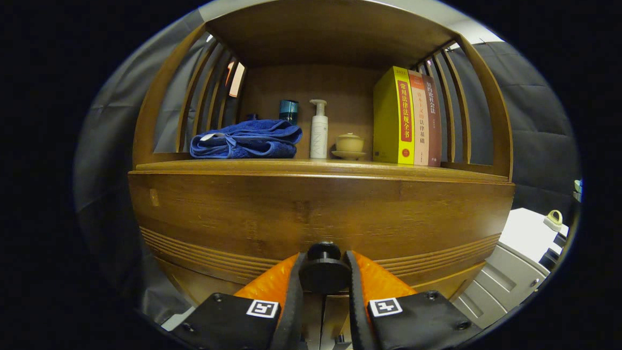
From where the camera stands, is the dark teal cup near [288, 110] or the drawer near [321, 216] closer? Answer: Of the dark teal cup near [288, 110] and the drawer near [321, 216], the lower depth value goes to the drawer.
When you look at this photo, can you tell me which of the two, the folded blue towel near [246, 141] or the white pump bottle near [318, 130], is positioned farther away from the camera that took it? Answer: Given the folded blue towel near [246, 141] and the white pump bottle near [318, 130], the farther one from the lens is the white pump bottle.
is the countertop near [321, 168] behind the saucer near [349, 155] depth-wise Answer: no
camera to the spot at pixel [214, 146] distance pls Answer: The spot at pixel [214, 146] lies at roughly 26.2 cm from the camera.
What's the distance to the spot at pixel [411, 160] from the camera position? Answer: The depth of the spot at pixel [411, 160] is 34.1 cm.
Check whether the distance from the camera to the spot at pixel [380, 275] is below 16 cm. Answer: yes
